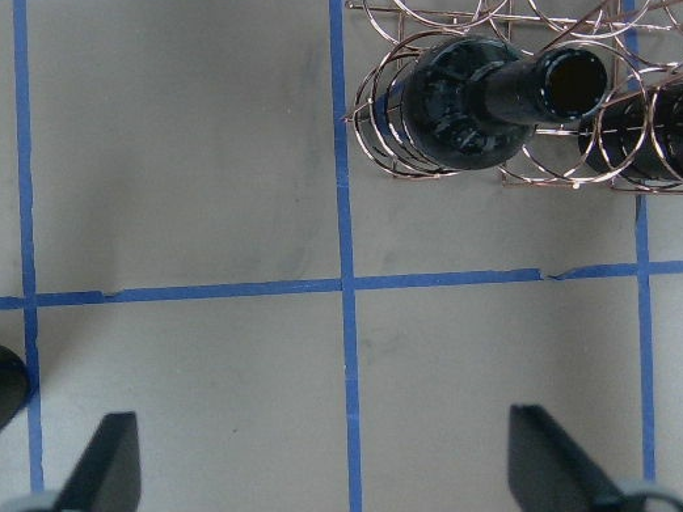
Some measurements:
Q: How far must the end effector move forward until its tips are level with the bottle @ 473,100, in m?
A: around 0.133 m
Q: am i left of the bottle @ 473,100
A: yes
